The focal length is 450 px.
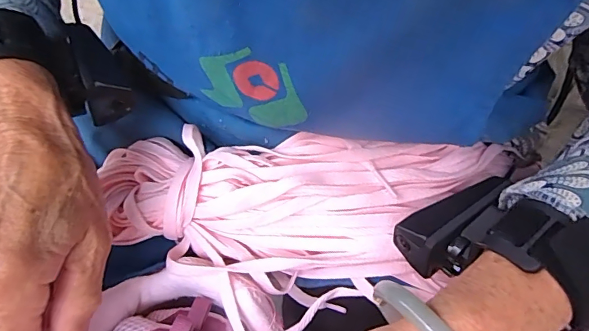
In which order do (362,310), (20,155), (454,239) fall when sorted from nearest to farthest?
(20,155)
(454,239)
(362,310)

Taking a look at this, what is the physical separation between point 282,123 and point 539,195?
138mm

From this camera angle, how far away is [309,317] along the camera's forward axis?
0.908 feet

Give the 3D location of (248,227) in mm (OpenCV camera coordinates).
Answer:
(-28, 38, 278)

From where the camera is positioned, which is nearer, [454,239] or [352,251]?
[454,239]

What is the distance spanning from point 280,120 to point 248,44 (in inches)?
2.07

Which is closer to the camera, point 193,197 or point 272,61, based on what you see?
point 272,61

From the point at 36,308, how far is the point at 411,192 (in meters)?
0.207

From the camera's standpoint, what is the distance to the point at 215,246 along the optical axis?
0.279m

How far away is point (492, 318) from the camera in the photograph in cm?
17.8

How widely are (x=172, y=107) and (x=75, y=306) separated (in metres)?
0.155

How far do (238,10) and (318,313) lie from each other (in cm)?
18.3

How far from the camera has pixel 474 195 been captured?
0.835ft

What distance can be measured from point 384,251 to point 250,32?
0.149 m

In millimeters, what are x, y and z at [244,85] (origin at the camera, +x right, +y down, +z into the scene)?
(-27, -43, 244)

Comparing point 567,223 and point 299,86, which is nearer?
point 567,223

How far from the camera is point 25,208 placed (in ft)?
0.666

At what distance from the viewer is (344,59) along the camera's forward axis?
0.714 feet

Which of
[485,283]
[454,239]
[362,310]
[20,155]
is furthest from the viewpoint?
[362,310]

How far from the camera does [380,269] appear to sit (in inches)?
10.87

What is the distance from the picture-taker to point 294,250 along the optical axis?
283mm

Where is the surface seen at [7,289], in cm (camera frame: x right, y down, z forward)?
(-12.1, 5.2, 18.9)

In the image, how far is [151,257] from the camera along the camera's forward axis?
0.293 m
